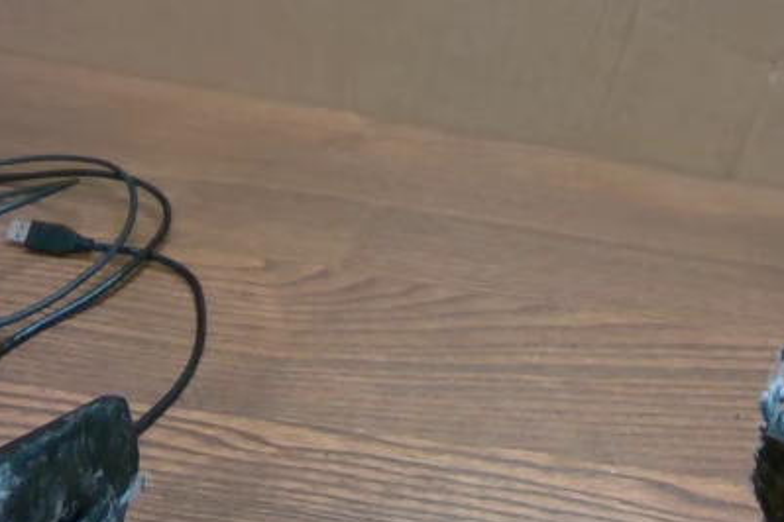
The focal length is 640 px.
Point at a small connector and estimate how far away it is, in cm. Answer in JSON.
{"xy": [46, 238], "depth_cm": 36.1}
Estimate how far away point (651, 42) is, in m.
0.583
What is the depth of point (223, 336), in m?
0.335
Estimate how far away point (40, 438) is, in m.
0.076
